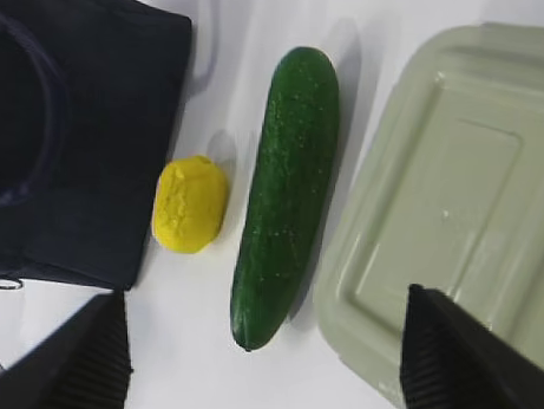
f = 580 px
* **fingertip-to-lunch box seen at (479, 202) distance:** 112 mm
